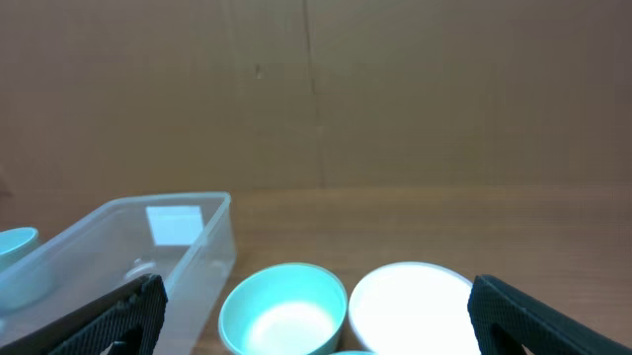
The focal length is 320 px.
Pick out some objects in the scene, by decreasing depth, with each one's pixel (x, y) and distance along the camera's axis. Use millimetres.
- clear plastic bin: [185, 239]; 457 mm
- turquoise bowl: [286, 308]; 360 mm
- white plate: [399, 308]; 342 mm

